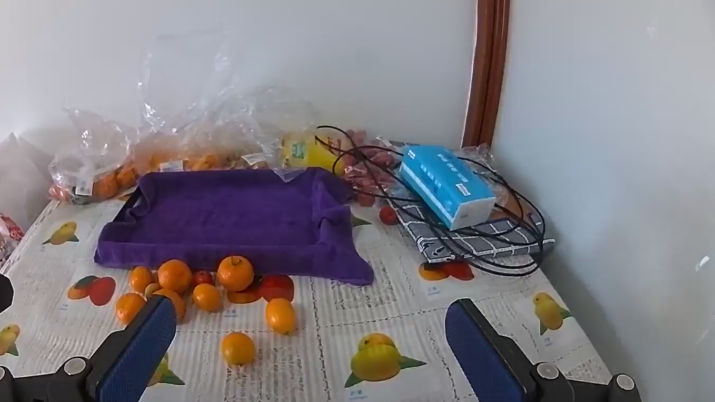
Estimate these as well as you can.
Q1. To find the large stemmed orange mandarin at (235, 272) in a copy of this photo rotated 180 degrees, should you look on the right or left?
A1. Right

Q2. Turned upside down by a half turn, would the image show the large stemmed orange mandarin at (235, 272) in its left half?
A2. No

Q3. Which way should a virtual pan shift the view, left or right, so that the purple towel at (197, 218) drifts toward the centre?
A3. Left

